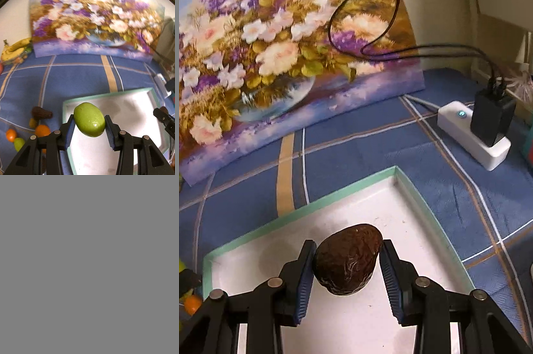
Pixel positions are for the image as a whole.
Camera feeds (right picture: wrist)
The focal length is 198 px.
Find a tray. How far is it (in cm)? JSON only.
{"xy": [315, 328], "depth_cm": 16.3}
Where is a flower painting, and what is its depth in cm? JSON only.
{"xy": [270, 66], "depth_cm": 25.9}
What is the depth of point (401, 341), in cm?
13.7
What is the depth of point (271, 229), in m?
0.220
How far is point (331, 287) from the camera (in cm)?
9.3
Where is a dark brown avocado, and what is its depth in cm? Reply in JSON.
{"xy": [347, 258], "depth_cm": 9.2}
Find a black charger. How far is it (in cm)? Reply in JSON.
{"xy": [481, 131], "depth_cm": 18.7}
